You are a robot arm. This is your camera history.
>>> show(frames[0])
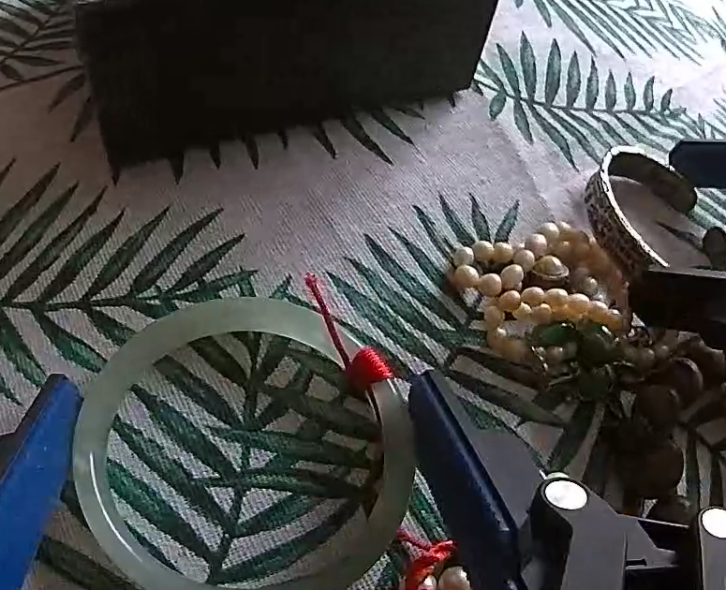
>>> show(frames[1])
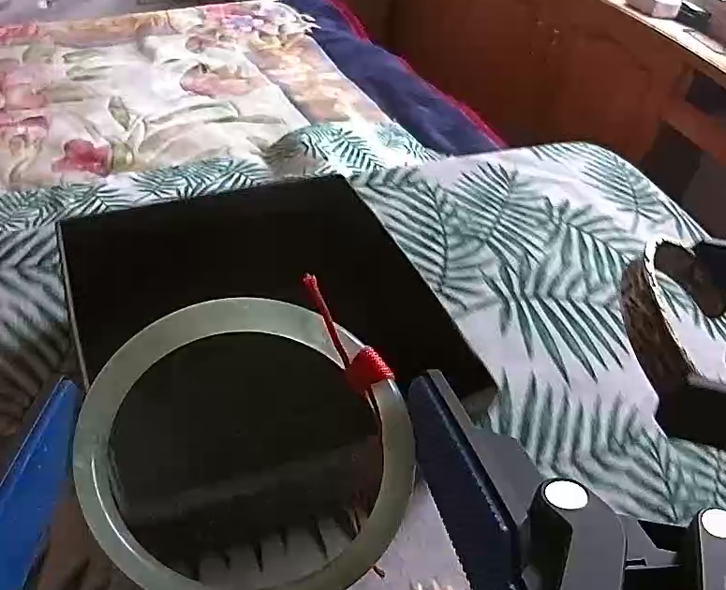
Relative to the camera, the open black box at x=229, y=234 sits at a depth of 9 inches.
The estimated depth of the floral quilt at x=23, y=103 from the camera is 33 inches.
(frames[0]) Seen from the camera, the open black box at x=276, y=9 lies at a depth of 5 inches.
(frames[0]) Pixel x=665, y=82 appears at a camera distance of 9 inches.
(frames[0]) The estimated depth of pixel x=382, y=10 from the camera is 6 inches.
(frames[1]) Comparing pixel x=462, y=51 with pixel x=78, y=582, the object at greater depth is pixel x=462, y=51.
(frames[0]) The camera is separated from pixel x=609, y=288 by 6 inches.
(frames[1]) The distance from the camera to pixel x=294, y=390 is 8 inches.
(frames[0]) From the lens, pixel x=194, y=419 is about 5 inches away.
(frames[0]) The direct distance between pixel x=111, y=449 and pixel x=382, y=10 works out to 5 inches.
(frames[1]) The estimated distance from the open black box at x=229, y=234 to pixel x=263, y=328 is 5 inches.
